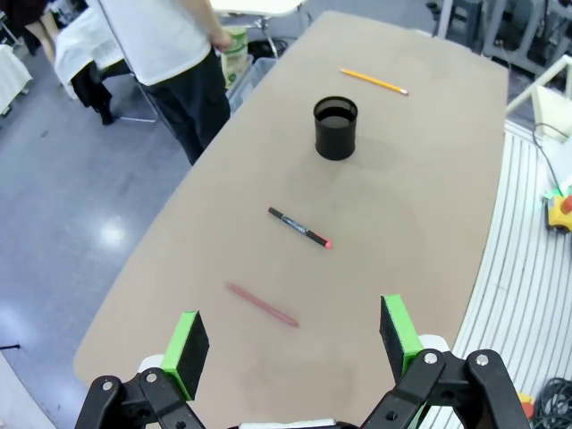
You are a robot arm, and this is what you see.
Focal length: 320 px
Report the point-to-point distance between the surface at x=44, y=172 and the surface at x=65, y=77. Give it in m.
0.867
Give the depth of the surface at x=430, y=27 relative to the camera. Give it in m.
2.223
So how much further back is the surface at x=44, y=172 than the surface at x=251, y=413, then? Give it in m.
1.605
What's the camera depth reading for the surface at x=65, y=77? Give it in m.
1.610
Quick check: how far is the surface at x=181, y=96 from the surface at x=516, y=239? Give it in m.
1.181
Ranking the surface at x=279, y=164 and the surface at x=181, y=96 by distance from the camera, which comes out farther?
surface at x=181, y=96
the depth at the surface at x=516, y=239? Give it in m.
0.655
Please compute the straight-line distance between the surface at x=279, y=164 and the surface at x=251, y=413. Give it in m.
0.467
